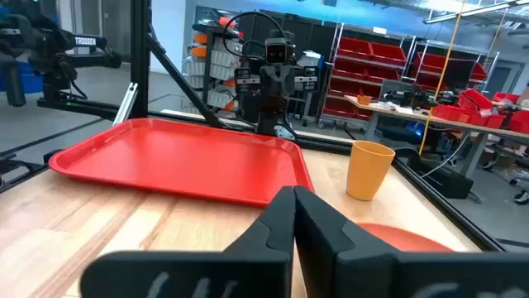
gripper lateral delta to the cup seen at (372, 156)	Right: 0.179 m.
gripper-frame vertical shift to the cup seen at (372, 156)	Down: 0.121 m.
